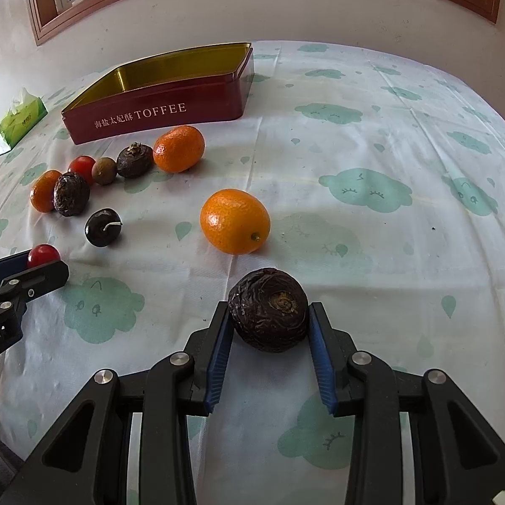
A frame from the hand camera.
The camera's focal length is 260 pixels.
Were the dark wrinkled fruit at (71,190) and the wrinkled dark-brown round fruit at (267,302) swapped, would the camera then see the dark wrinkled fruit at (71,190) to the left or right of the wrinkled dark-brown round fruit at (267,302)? Right
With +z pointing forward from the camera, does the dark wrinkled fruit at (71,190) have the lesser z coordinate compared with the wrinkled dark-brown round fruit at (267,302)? No
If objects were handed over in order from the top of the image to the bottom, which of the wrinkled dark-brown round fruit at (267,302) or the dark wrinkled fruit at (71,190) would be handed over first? The dark wrinkled fruit
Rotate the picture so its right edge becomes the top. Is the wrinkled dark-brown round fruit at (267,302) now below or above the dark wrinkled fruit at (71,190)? Above
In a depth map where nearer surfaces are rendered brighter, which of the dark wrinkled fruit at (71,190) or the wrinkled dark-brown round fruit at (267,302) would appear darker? The dark wrinkled fruit
